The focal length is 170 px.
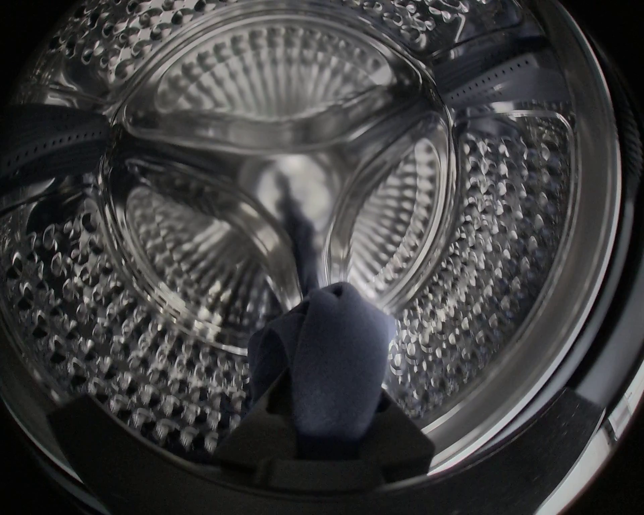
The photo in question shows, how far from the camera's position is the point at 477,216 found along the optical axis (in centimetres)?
19.9

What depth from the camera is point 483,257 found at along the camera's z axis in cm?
19.6
